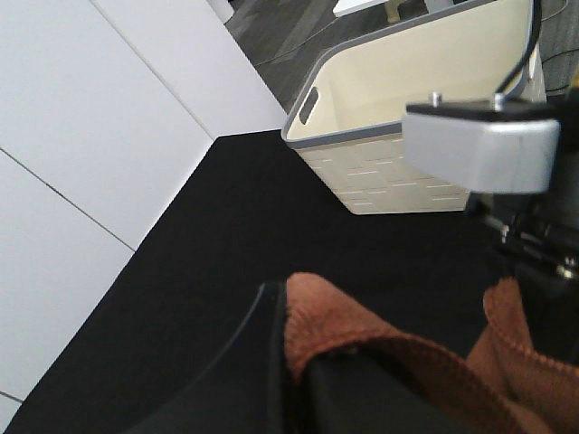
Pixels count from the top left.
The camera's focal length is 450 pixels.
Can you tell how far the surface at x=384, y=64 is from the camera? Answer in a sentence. The camera's distance to the surface at x=384, y=64 comes out to 80.3 cm.
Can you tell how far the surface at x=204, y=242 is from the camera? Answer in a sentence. The camera's distance to the surface at x=204, y=242 comes out to 100.7 cm.
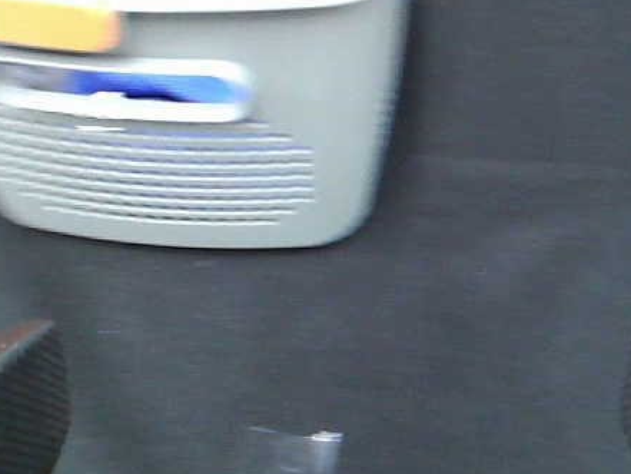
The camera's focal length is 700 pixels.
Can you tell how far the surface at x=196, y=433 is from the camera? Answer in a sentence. The camera's distance to the surface at x=196, y=433 comes out to 37.5 cm.
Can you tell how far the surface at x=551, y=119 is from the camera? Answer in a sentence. The camera's distance to the surface at x=551, y=119 comes out to 50.4 cm.
